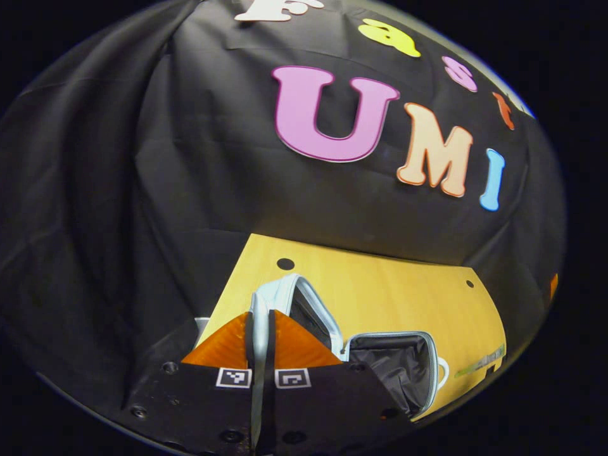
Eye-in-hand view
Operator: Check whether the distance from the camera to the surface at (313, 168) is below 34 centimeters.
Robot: No
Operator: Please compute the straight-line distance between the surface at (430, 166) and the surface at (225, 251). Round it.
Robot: 0.77 meters
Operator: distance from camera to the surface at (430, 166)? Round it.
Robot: 0.51 meters
